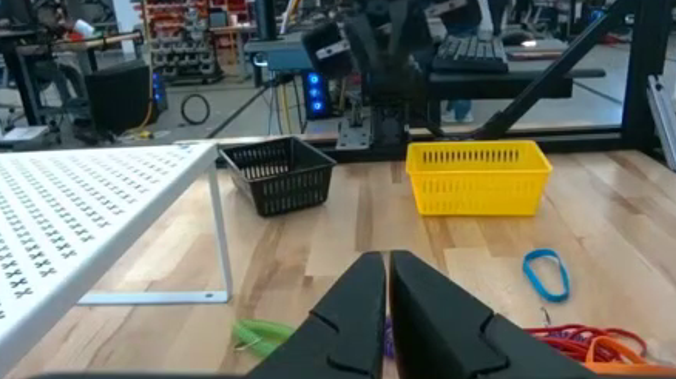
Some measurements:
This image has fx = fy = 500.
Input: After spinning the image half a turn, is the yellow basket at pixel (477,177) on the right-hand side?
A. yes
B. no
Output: B
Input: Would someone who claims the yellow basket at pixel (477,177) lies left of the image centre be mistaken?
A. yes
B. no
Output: A
